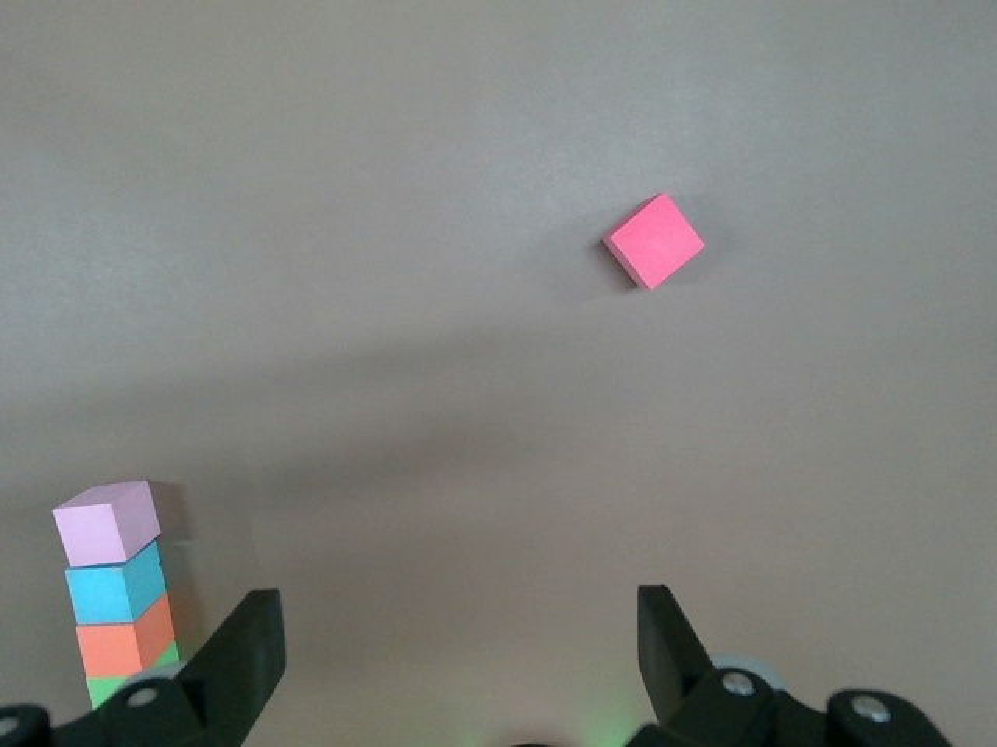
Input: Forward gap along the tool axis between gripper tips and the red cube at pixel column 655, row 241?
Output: 36.4 centimeters.
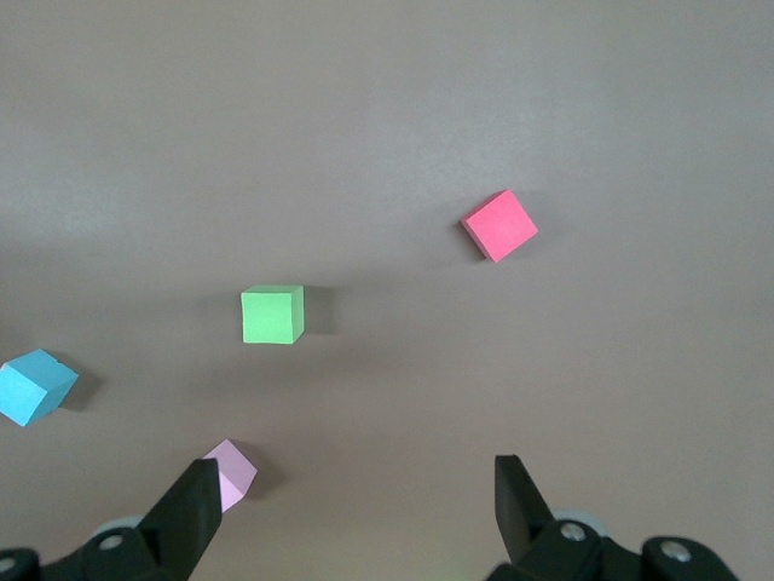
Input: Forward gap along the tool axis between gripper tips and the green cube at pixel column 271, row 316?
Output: 38.0 centimeters.
